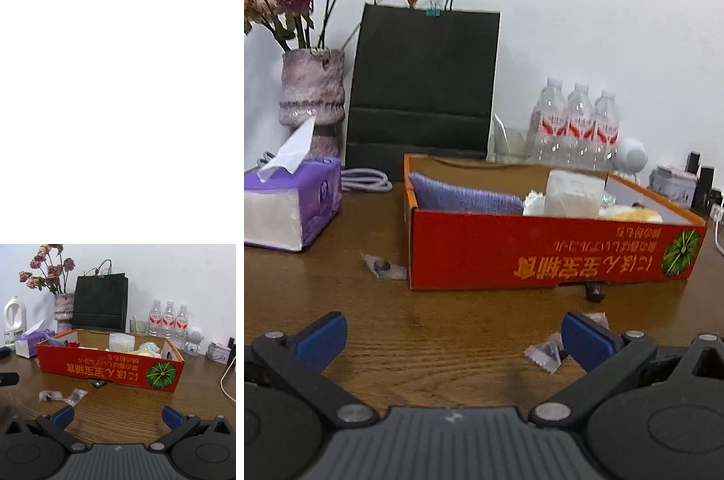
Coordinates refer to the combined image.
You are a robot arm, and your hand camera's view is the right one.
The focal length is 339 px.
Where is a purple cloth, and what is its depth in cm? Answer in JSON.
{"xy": [464, 198], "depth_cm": 26.1}
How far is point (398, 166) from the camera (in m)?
0.59
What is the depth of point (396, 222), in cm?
41.1
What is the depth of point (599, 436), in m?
0.05
